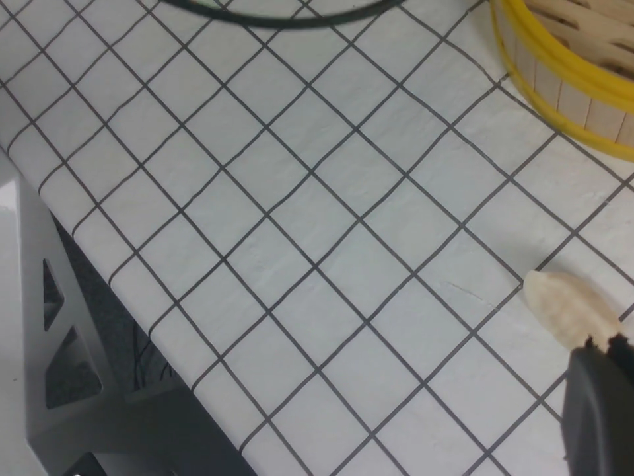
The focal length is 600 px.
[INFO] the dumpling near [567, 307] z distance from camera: 299 mm.
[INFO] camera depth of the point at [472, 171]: 358 mm.
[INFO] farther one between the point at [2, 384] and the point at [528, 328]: The point at [2, 384].
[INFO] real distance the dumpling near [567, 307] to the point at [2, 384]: 401 mm.
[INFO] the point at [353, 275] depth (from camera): 364 mm.
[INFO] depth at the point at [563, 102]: 320 mm.
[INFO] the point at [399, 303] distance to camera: 349 mm.
